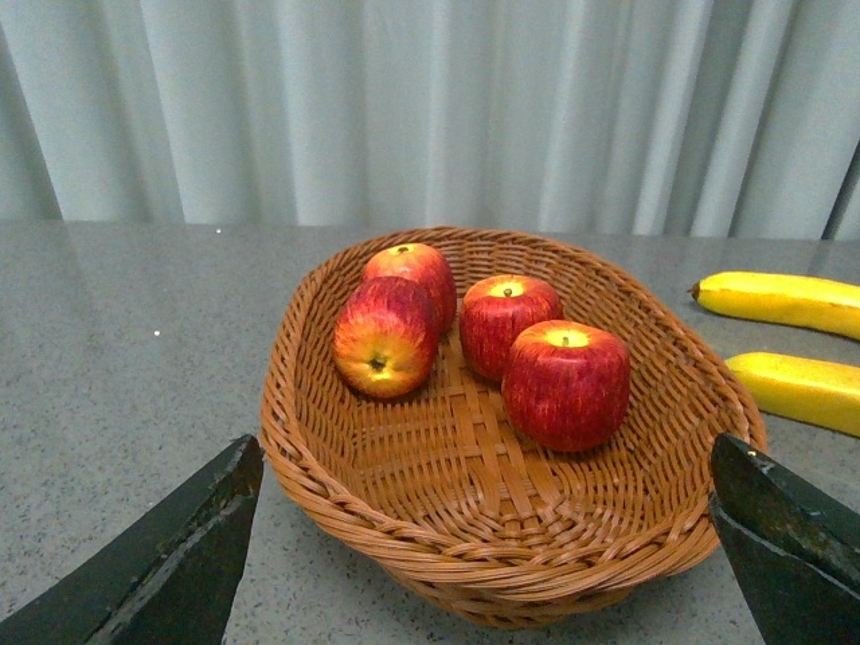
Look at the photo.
Measured across, the red apple located at <386, 328> comes to 0.061 meters.
Out of the banana located at <798, 301> and the red apple located at <386, 328>, the one further from the camera is the banana.
